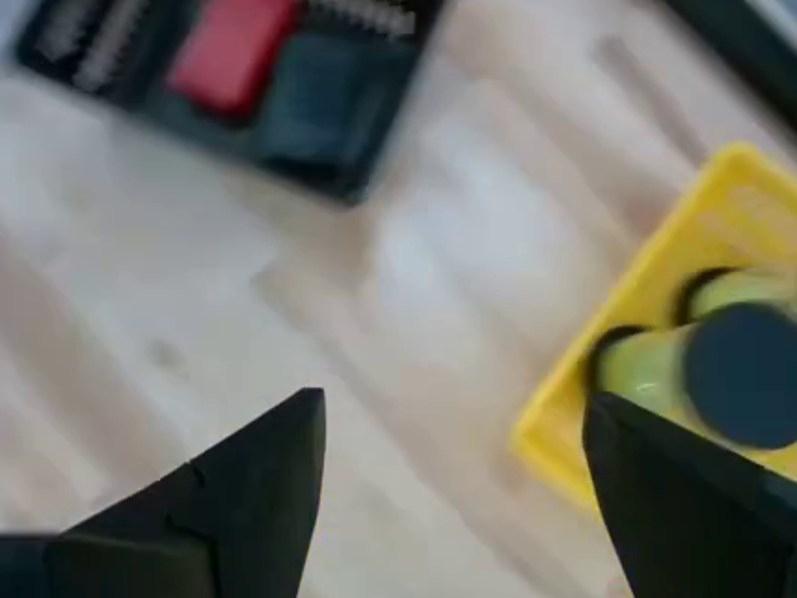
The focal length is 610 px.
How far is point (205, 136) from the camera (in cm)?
29.0
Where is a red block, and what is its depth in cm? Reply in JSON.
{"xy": [218, 75], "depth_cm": 27.8}
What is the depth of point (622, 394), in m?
0.234
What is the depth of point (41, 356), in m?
0.278
